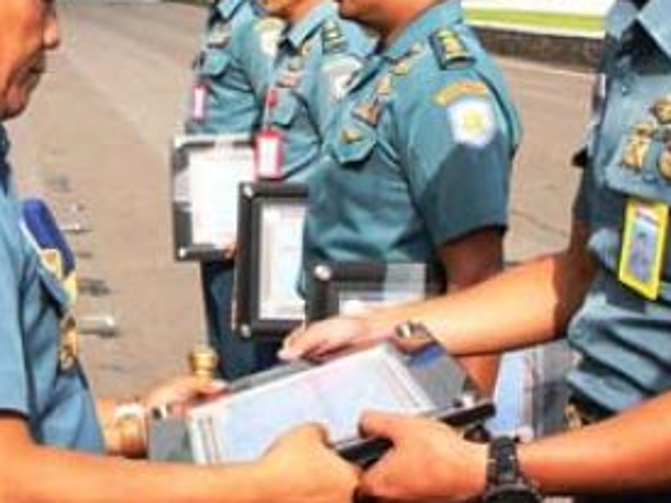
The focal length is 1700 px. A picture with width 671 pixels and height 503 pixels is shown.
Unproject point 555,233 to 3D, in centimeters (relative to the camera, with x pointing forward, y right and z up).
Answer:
(1073, 136, 12)

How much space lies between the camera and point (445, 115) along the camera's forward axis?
3522mm

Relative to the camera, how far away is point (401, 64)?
368 centimetres

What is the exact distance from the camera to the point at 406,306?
10.7 feet

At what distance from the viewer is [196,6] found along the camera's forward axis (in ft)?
207

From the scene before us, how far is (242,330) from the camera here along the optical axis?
423 centimetres

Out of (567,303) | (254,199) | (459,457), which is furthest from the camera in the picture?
(254,199)

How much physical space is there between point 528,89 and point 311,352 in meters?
18.6

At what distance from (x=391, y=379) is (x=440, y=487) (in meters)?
0.19

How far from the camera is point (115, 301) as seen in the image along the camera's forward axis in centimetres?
909

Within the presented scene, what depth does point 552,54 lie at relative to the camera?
86.4ft

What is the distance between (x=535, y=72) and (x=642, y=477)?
22671 millimetres

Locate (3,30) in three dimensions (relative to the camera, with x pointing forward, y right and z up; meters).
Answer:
(2.11, -0.42, 0.28)

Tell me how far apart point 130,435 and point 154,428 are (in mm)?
259

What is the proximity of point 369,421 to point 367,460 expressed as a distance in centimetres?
5

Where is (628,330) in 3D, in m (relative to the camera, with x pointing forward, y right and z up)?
(2.39, 0.40, -0.11)

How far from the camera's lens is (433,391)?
2326mm

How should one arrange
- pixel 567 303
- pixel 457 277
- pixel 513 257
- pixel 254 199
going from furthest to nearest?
pixel 513 257
pixel 254 199
pixel 457 277
pixel 567 303

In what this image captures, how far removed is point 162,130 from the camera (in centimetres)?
1785

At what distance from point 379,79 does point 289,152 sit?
1397 millimetres

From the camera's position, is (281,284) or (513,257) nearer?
(281,284)

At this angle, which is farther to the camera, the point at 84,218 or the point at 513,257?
the point at 84,218

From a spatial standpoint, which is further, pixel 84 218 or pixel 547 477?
pixel 84 218
